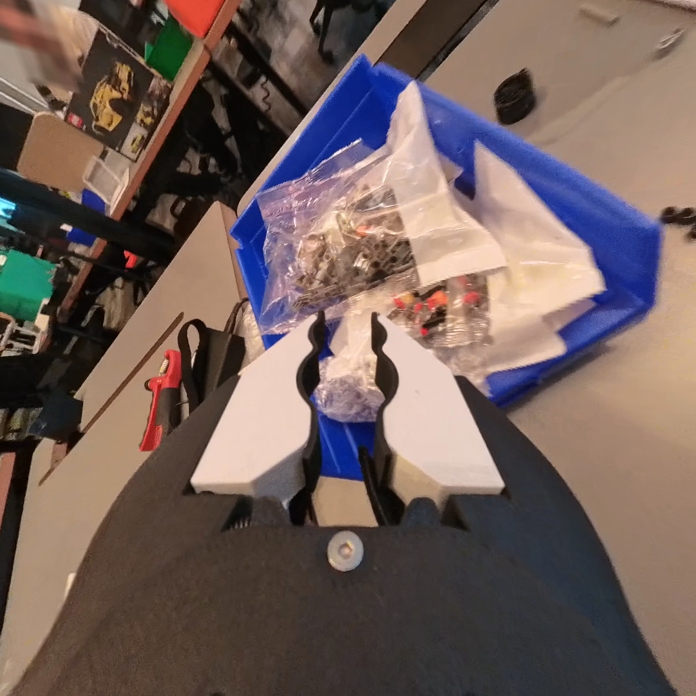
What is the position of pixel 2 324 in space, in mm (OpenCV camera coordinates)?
(-2382, -159, 2014)

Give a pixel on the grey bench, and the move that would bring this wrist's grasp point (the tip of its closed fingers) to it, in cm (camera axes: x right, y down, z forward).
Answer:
[602, 489], offset (15.7, 10.3, 2.8)

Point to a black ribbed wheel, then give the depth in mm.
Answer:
(514, 98), 251 mm

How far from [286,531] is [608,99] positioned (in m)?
0.353

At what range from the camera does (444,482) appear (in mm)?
63

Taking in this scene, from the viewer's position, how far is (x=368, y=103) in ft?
0.928

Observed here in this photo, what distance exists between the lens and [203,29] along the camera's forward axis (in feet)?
3.582

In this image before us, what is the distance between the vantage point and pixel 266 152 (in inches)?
68.35

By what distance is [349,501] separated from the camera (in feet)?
0.922

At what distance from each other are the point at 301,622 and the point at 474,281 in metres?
0.195

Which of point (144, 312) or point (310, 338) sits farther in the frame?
point (144, 312)

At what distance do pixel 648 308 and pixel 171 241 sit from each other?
8.087 ft

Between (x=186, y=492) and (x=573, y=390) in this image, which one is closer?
(x=186, y=492)

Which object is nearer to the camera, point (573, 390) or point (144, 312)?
point (573, 390)

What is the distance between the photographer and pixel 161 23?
8.662 feet

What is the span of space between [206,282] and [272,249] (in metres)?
0.293

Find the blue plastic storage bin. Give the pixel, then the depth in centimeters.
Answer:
(587, 211), 13.8 centimeters

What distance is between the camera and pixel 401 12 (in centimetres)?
39.7

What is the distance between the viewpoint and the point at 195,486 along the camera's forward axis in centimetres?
6.3

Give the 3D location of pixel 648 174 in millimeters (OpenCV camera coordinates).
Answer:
(206, -119, 200)
